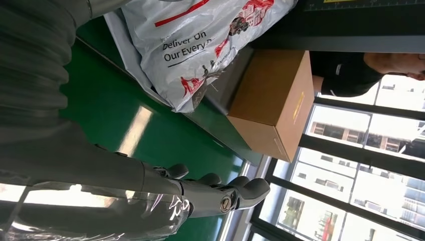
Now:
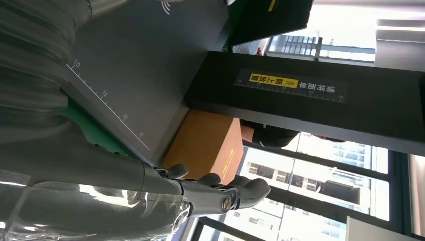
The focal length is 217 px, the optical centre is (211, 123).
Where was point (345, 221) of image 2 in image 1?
out of view
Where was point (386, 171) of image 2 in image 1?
out of view
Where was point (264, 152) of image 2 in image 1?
[332, 110]
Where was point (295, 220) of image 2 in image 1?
[371, 182]
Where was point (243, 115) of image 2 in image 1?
[316, 45]
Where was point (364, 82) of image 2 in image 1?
out of view
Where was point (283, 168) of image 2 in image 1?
[356, 127]
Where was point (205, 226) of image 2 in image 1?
[271, 184]
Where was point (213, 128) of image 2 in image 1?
[281, 68]
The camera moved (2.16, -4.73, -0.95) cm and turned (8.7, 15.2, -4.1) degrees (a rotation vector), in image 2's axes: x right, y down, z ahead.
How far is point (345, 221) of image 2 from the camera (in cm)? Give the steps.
Same point in image 1: out of view, so can't triangulate
Depth ~ 230.2 cm
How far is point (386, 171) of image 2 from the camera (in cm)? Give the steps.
Same point in image 1: out of view, so can't triangulate
Depth ~ 250.8 cm
